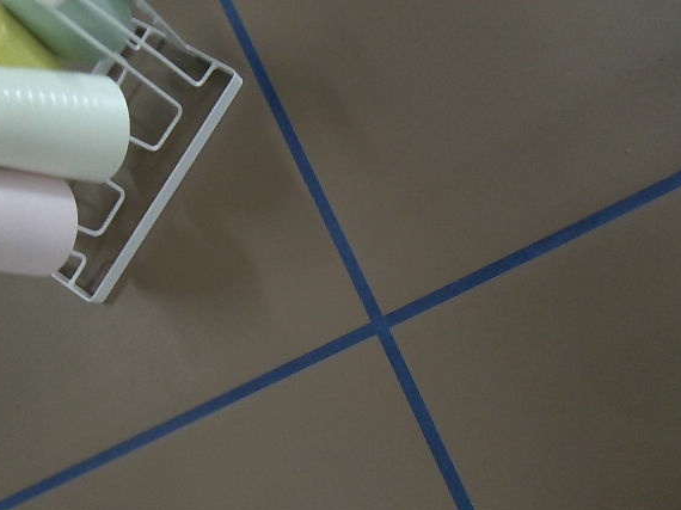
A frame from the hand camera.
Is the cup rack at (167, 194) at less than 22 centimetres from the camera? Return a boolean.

false

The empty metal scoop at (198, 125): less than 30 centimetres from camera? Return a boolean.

can't see any empty metal scoop

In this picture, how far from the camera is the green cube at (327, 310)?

not in the image

